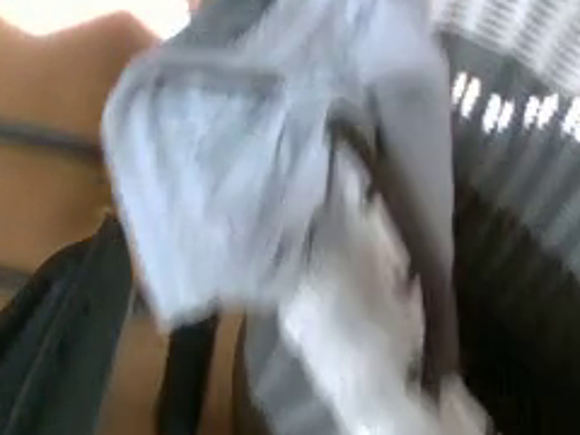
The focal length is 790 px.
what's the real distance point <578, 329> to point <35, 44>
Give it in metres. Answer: roughly 0.619 metres
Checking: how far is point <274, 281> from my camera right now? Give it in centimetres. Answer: roughly 36.5 centimetres
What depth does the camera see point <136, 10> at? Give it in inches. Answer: roughly 35.2 inches
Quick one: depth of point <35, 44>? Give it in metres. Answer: roughly 0.859 metres
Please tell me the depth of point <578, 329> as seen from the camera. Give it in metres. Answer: roughly 0.688 metres
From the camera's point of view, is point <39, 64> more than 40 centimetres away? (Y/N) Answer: Y
